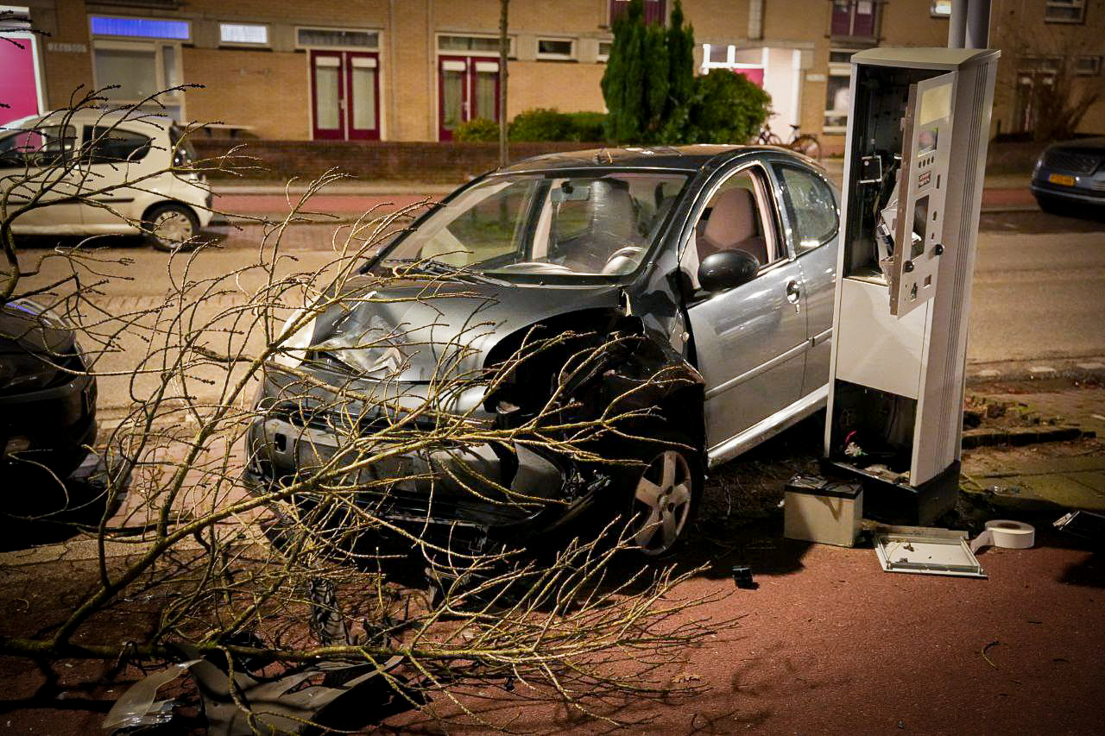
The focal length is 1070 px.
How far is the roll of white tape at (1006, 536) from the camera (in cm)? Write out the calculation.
Endpoints: (971, 540), (1034, 536)
True size ≈ 32.3 cm
Size in the image = √((1034 - 971)² + (540 - 536)²) = 63 px
Depth = focal length × true size / size in the image = 1070 × 32.3 / 63 = 548.6 cm
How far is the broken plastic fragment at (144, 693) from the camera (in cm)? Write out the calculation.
Endpoints: (102, 728), (195, 662)
True size ≈ 40.5 cm
Size in the image = √((195 - 102)² + (728 - 662)²) = 114 px
Depth = focal length × true size / size in the image = 1070 × 40.5 / 114 = 380.1 cm
